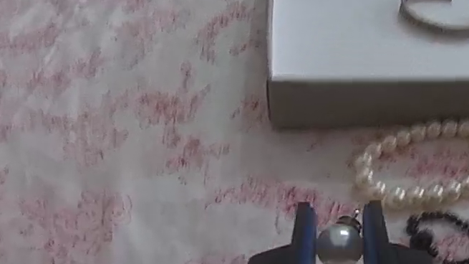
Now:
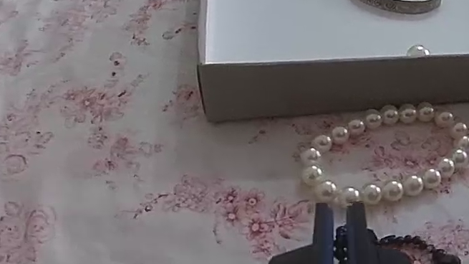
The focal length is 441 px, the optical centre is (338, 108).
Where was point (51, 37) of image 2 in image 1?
[124, 46]
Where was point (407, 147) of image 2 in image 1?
[446, 158]
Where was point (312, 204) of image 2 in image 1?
[362, 203]
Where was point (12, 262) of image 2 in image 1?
[88, 242]
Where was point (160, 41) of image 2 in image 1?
[227, 56]
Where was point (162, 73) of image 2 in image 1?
[230, 84]
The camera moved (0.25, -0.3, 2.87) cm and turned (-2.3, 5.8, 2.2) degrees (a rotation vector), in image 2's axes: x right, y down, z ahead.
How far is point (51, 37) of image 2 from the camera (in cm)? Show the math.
Same point in image 1: (124, 46)
Lens distortion: too large to triangulate
Estimated depth ≈ 24.1 cm
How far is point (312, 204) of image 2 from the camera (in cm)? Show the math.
Same point in image 1: (362, 203)
Lens distortion: small
Without the rotation = (362, 203) rotated by (2.3, -5.8, -2.2) degrees = (321, 184)
Shift in y = 184 - 204 = -20 px
Pixels from centre = 184 - 108 = 76 px
Depth = (focal length · move down - pixels from centre · move ahead) / shift = (441 · (-0.3) - 76 · 2.87) / (-20) = (-132.3 - 218.12) / (-20) = -350.42 / (-20) = 17.5 cm
